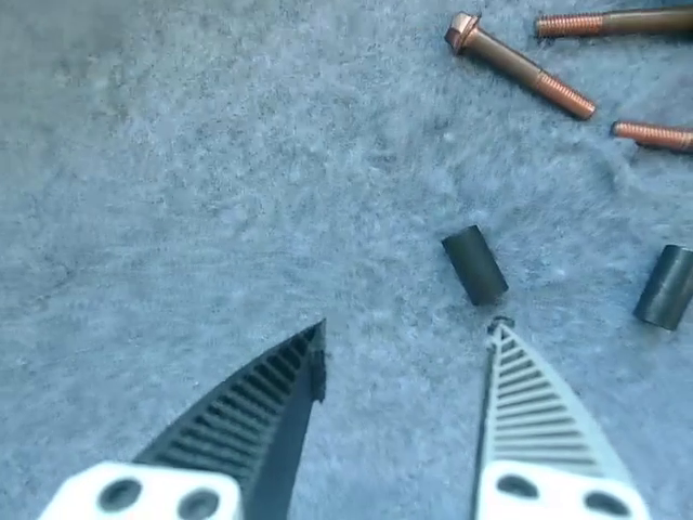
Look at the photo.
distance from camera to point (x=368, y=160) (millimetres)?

239 mm.

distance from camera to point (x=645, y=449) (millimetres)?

221 mm.

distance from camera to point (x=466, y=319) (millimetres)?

233 mm.

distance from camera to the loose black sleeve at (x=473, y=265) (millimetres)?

219 mm.

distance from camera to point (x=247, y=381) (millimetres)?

100 mm.

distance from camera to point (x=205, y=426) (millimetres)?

87 mm.

